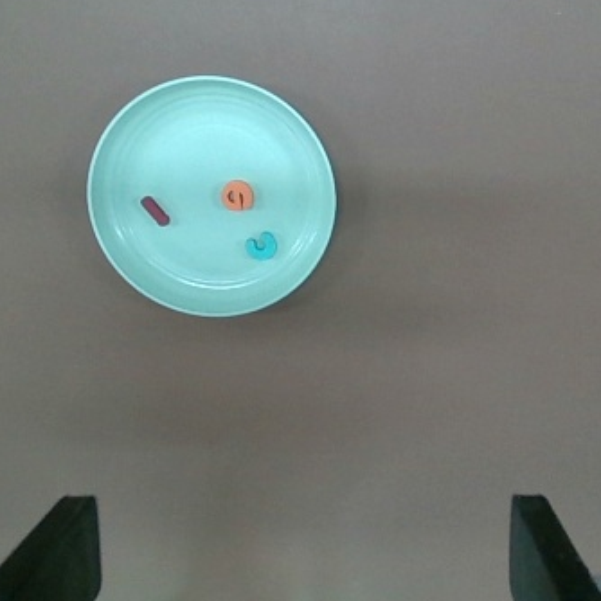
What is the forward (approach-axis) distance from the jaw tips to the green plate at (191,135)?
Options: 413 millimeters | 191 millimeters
413 millimeters

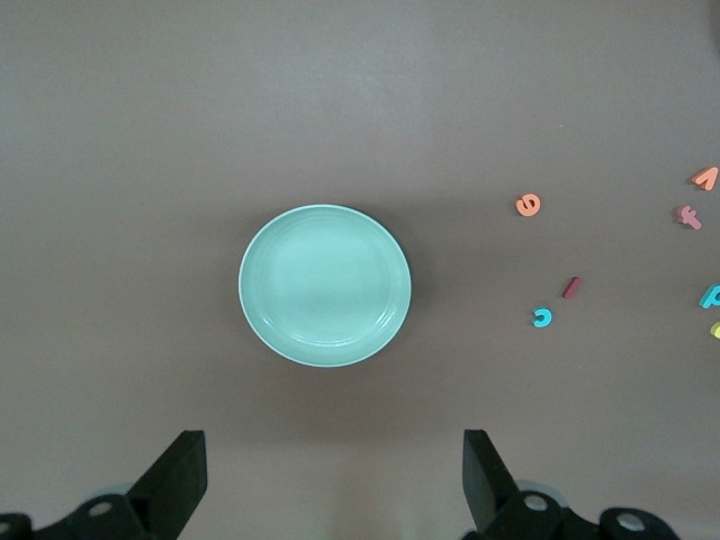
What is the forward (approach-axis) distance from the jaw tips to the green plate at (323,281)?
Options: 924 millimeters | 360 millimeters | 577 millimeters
360 millimeters

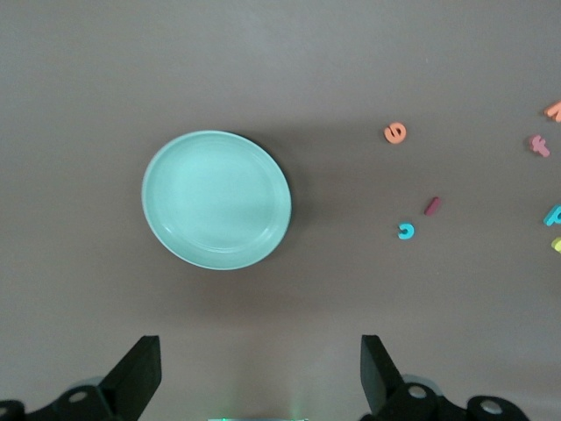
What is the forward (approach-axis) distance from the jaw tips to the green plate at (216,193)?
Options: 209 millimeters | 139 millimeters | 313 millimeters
313 millimeters

